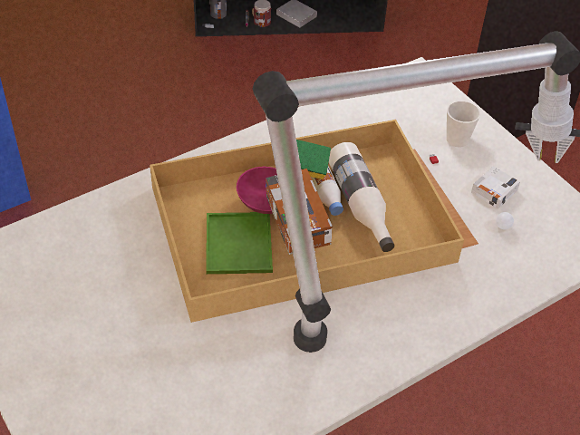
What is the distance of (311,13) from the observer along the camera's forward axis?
4045mm

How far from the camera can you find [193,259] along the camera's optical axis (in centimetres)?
203.0

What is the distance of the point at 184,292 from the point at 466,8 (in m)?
2.685

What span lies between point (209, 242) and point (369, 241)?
0.354 metres

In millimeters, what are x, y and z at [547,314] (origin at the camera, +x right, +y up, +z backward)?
(836, -316, -3031)

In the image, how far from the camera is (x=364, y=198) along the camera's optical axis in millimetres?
2069

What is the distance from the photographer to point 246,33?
3983mm

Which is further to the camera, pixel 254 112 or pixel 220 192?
pixel 254 112

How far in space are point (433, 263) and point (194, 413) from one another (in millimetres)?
616

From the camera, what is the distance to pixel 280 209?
1987 millimetres

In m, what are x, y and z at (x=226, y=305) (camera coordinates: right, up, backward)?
(-0.131, -0.181, -1.915)

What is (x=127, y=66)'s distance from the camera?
3.817m

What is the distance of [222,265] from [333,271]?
0.250 m

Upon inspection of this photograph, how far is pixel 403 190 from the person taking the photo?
7.188 feet

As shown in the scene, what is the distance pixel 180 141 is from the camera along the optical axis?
3.526 metres

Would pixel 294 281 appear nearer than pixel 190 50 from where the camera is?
Yes

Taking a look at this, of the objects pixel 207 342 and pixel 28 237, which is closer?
pixel 207 342
